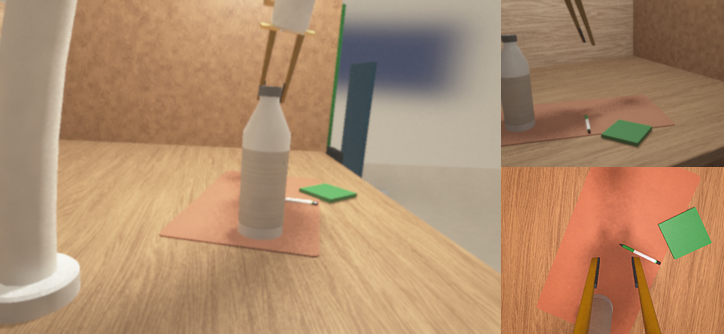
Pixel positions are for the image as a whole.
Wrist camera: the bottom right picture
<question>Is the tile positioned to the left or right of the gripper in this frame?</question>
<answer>right</answer>
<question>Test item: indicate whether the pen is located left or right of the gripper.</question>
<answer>right</answer>
